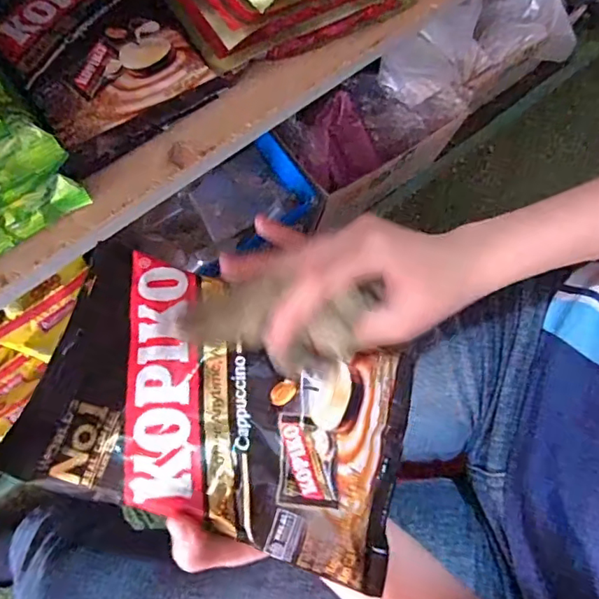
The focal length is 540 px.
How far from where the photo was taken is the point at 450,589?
0.314 m

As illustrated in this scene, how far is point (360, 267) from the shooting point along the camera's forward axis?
0.287 meters

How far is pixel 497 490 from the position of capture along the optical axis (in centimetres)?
37.3

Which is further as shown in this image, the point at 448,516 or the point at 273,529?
the point at 448,516

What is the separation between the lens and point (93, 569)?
409 millimetres

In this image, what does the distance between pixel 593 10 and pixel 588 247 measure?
28.62 inches

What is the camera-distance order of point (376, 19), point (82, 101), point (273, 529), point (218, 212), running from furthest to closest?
point (218, 212) > point (376, 19) > point (82, 101) > point (273, 529)

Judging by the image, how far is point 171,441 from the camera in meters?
0.282

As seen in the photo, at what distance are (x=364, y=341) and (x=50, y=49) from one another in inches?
12.07

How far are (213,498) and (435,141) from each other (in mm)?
678

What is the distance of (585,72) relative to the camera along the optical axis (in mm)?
1086

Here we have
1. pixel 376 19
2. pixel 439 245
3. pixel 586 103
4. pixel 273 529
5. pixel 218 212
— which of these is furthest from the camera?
pixel 586 103

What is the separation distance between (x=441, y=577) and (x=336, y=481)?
86 millimetres

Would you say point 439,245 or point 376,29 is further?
point 376,29

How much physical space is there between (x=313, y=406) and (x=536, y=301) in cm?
18.5

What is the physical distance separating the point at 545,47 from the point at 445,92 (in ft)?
0.661

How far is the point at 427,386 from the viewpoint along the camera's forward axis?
1.271ft

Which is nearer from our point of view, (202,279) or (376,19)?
(202,279)

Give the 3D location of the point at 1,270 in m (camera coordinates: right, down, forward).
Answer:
(-0.215, -0.021, 0.372)

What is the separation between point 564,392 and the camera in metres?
0.352

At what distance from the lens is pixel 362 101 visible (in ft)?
2.586

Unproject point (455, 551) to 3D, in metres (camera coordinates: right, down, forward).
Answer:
(0.102, 0.164, 0.376)

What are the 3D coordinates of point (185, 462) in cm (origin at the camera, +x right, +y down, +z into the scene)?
(-5.9, 8.3, 27.9)
